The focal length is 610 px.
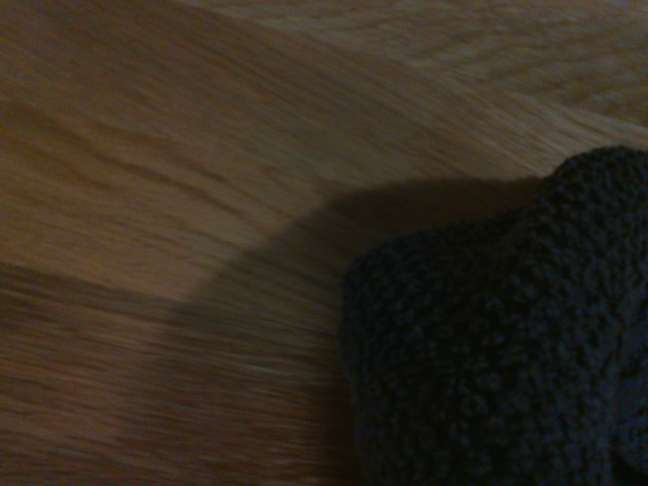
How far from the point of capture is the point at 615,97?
231 mm

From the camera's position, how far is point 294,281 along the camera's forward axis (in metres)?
0.193

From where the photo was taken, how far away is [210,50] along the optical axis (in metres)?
0.209

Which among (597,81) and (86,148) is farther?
(597,81)

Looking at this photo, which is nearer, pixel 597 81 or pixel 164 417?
pixel 164 417

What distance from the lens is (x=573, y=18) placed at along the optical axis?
0.778ft

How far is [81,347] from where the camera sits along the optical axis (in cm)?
17.8

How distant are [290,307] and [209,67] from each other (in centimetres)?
8.6

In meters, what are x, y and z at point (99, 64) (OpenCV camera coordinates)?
(-0.073, -0.056, 0.202)

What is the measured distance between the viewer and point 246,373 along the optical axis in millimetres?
184

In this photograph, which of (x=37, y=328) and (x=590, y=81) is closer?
(x=37, y=328)

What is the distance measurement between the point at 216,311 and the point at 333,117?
7.7 centimetres

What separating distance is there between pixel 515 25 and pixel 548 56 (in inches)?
0.65

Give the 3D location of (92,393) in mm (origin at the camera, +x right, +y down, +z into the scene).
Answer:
(-66, 44, 175)

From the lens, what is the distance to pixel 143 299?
0.184 metres

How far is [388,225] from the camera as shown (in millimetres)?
203

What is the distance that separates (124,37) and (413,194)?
0.110 m

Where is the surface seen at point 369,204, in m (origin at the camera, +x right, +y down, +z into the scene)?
(0.015, -0.011, 0.204)

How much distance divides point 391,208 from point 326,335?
0.048 meters

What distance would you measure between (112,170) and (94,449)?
0.082m

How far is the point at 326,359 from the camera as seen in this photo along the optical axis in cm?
18.9
